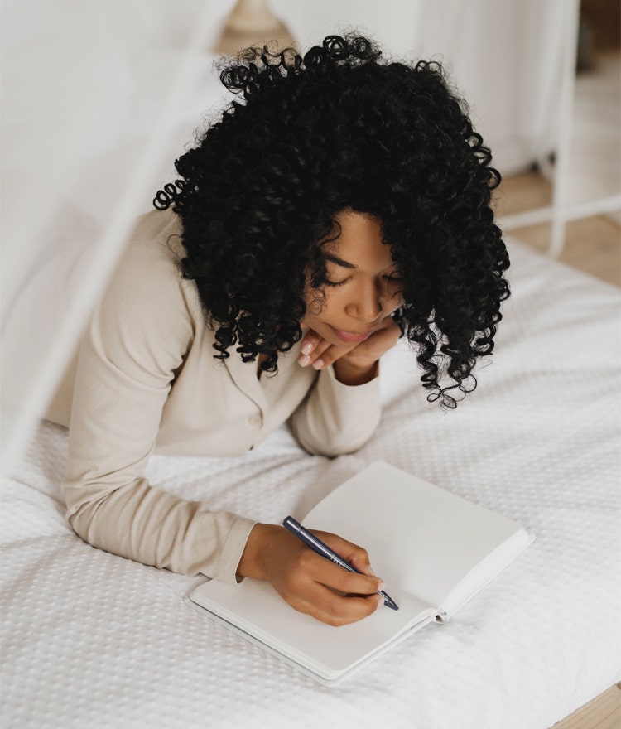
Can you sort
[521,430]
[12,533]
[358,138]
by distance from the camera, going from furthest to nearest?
1. [521,430]
2. [12,533]
3. [358,138]

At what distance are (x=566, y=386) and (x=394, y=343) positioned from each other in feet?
1.21

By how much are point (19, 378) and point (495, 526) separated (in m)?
0.60

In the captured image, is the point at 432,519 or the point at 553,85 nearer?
the point at 432,519

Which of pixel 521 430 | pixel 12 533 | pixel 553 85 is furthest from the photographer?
pixel 553 85

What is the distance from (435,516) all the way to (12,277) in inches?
23.3

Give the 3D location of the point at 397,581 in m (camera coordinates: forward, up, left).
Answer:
(1.01, -0.25, -0.10)

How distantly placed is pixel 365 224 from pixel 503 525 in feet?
1.42

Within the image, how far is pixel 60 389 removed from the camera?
118 centimetres

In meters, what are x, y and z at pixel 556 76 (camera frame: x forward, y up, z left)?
(2.89, 0.94, -0.80)

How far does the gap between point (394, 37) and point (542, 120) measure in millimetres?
640

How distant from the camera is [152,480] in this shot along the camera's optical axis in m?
1.20

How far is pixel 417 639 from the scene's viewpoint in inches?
37.2

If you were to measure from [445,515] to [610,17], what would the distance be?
73.4 inches

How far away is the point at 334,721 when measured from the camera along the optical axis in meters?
0.84

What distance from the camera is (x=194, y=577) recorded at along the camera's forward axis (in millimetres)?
1027

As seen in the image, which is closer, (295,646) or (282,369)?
(295,646)

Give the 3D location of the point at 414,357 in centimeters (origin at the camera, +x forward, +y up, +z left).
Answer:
(151, 1, -18)

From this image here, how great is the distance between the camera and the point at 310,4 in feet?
8.38

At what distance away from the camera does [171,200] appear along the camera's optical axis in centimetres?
101

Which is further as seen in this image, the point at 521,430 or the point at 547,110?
the point at 547,110

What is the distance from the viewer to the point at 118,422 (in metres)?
0.99

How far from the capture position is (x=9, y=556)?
102 centimetres
